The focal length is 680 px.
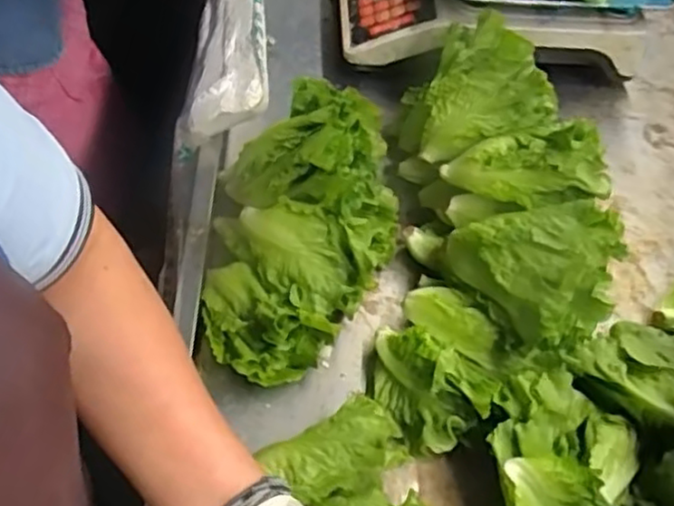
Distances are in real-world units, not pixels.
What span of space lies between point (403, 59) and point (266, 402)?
14.95 inches

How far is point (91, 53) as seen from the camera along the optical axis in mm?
1021

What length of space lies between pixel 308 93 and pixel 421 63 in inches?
7.51

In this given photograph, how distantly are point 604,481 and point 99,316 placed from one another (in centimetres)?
33.5

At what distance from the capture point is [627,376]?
510 mm

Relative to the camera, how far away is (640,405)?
1.635 ft

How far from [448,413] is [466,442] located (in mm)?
28

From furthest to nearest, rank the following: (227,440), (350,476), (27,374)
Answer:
(350,476) > (227,440) > (27,374)

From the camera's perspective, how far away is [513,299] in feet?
1.638

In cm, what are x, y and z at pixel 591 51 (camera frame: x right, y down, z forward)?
(26.3, -20.9, 71.9)

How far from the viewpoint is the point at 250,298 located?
0.524 meters

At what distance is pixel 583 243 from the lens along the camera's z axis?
48.9 cm

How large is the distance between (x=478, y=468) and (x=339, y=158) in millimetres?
250

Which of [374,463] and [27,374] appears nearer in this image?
[27,374]

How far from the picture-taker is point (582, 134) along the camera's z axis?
52.1 centimetres

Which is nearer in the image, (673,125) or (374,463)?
(374,463)

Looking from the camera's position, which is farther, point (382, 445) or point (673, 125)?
point (673, 125)

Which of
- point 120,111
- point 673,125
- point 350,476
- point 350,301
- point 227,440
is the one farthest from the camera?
point 120,111

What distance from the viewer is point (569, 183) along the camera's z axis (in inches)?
21.11

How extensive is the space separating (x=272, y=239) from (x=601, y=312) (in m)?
0.247

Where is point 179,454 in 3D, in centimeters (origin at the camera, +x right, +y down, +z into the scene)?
(-8.7, 11.1, 37.5)

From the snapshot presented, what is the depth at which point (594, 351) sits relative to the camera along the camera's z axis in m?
0.529

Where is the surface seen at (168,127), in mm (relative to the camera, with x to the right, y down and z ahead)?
(-334, -248, 1324)
